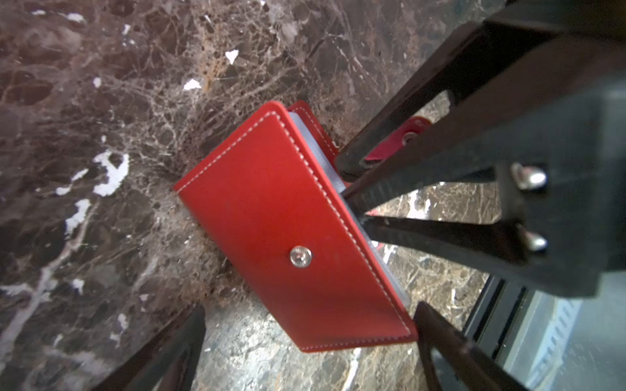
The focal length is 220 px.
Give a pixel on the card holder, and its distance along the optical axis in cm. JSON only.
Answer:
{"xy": [271, 220], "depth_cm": 9.0}

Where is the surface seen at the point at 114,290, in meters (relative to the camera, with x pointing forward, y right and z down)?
(0.105, -0.092, 0.045)

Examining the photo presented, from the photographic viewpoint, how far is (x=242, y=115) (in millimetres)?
128

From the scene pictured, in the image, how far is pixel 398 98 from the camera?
0.10m

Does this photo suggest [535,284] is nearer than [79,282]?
Yes

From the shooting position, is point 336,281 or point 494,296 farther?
point 494,296

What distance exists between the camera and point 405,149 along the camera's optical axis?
6.9 centimetres

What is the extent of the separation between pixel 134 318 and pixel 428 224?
0.460ft

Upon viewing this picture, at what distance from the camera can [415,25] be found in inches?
6.89

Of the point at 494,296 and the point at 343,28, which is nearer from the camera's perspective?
the point at 343,28

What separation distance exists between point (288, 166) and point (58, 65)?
0.390ft

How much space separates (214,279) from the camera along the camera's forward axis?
119 millimetres

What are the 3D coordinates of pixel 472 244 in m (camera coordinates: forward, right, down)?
(0.074, 0.056, 0.018)

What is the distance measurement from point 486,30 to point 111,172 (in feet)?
0.55

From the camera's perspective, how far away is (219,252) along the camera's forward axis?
12.1 centimetres

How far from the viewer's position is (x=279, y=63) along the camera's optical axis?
0.14 meters

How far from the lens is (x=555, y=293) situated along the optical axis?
6.6cm

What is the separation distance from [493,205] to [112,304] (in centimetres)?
28.1
